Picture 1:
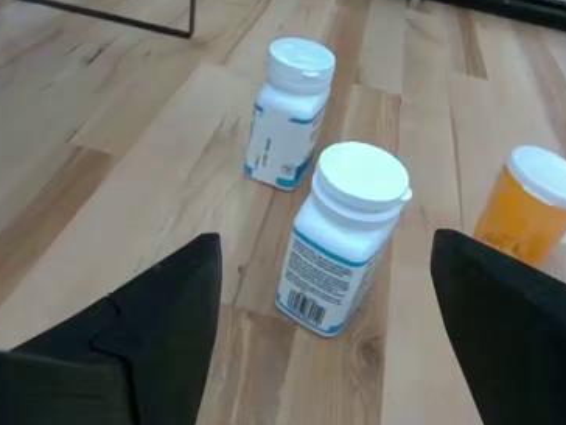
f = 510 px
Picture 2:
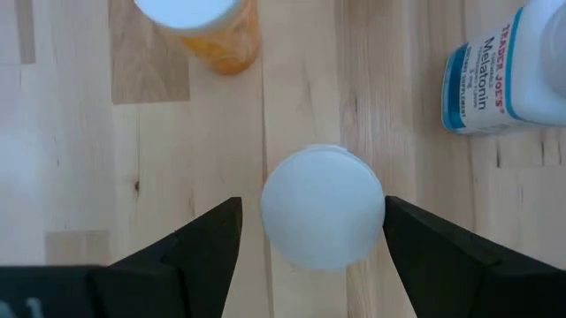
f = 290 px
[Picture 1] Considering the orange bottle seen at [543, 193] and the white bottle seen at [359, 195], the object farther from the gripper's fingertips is the orange bottle.
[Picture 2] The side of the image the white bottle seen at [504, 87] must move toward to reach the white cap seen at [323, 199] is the left.
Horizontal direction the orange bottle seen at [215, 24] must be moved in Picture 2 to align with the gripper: right.
